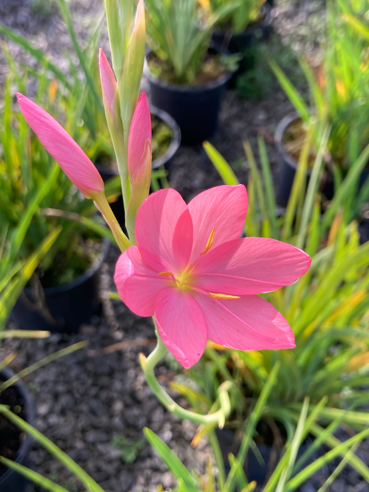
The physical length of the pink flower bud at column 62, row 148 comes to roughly 3.5 cm.
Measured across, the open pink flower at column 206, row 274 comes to 5.7 cm.
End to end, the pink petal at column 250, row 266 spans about 3.5 cm.
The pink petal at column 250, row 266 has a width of 1.6 cm.
